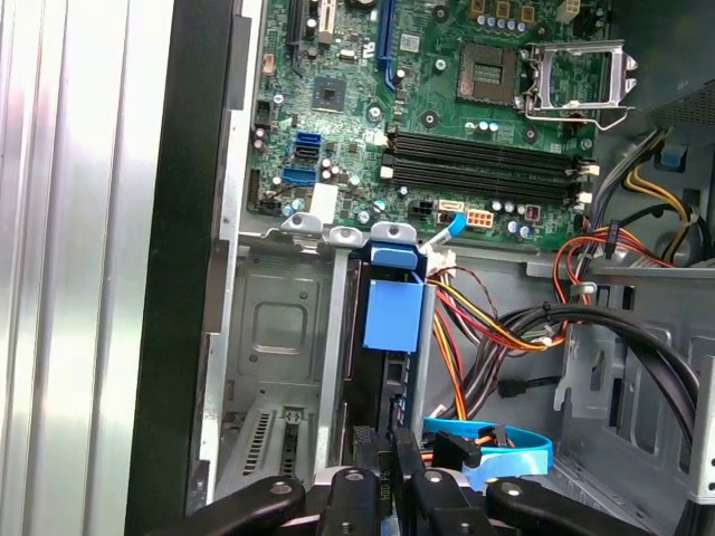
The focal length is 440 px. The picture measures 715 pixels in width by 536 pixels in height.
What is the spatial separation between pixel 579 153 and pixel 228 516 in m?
0.326

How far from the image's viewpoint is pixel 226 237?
0.489 feet

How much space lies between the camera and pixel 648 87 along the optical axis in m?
0.283

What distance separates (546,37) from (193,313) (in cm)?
31.3

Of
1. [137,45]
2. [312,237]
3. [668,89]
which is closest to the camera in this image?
[312,237]

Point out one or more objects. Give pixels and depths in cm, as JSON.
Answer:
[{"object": "disk", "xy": [394, 335], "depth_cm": 16.6}, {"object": "drive cage", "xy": [279, 335], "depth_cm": 31.4}]

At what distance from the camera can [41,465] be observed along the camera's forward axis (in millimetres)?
304

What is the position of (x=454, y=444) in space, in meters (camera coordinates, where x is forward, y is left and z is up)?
(0.149, -0.033, -0.058)

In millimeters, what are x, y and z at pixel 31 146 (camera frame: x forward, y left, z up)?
(298, 223, 87)

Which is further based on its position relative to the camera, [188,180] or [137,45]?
[137,45]

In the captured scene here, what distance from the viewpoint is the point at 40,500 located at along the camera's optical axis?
12.01 inches

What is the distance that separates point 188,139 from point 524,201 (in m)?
0.243

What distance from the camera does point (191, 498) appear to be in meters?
0.148

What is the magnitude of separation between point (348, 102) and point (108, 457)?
30.0 centimetres

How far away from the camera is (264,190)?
0.296 meters

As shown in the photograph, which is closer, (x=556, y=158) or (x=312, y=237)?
(x=312, y=237)

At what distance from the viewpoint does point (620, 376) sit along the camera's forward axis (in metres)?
0.330

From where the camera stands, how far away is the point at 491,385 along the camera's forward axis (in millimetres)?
270
